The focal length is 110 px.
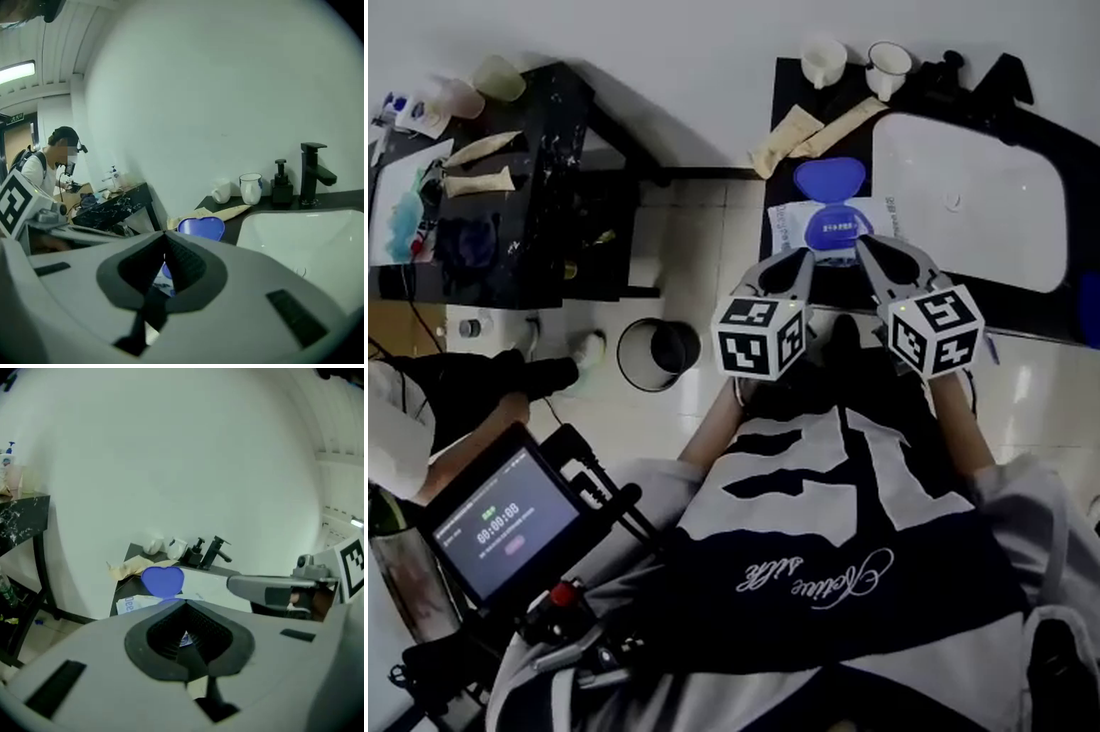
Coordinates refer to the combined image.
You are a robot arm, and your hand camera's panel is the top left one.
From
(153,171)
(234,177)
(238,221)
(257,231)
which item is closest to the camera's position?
(257,231)

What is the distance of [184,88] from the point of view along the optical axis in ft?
1.253

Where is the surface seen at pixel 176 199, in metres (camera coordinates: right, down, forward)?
(-0.030, 0.103, 0.628)

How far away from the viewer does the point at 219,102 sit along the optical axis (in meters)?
0.341

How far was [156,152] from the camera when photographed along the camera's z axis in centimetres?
59.1

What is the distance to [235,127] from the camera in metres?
0.349

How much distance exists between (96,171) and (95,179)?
0.424 feet

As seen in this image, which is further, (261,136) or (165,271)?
(261,136)

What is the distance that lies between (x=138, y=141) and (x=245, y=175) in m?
0.638

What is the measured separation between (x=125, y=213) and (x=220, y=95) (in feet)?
2.453

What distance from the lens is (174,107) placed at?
17.37 inches

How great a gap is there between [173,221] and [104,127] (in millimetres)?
1192

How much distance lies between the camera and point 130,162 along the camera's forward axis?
768mm

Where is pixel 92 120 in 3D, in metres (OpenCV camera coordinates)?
(-1.216, -0.870, 1.045)

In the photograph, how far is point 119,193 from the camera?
0.574m

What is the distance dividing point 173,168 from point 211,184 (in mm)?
215

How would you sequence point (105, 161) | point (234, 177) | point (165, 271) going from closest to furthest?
1. point (165, 271)
2. point (234, 177)
3. point (105, 161)

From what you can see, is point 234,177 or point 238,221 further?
point 234,177

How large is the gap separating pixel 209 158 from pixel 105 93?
3.849 feet

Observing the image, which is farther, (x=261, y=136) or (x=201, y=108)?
(x=201, y=108)

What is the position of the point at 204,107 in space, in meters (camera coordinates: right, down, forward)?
(0.097, -0.295, 0.377)

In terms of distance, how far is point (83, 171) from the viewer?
1178 millimetres

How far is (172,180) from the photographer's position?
0.599 metres
